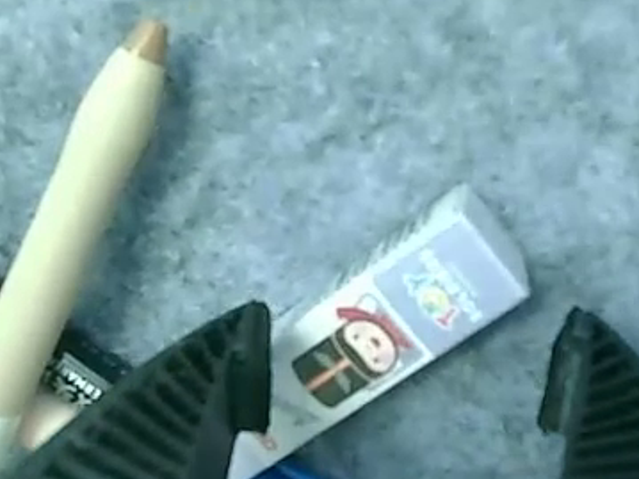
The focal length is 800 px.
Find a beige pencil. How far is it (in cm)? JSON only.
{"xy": [114, 121], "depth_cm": 11.8}
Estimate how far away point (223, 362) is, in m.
0.109
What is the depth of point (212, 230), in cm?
13.4
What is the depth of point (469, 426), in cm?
13.4
